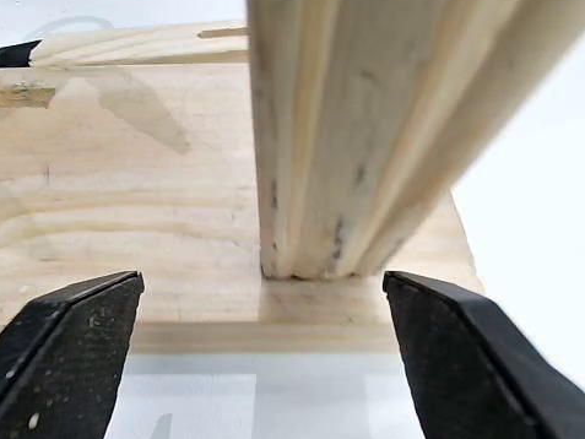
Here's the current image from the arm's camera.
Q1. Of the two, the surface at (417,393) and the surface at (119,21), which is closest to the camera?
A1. The surface at (417,393).

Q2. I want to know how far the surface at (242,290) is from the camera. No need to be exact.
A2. Roughly 12 cm.

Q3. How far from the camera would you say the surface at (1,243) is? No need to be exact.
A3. Roughly 13 cm.

